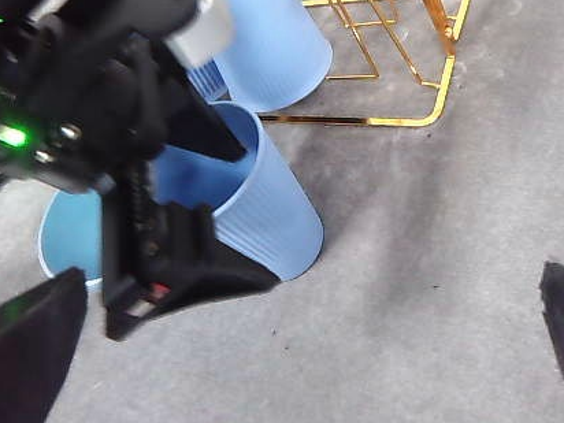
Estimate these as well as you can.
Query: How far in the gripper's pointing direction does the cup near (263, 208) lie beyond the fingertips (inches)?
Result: Close to 7.6 inches.
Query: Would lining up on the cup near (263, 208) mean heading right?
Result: Nope
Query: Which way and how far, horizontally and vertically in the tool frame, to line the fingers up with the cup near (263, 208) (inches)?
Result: Move 1.1 inches left and 3.3 inches down.
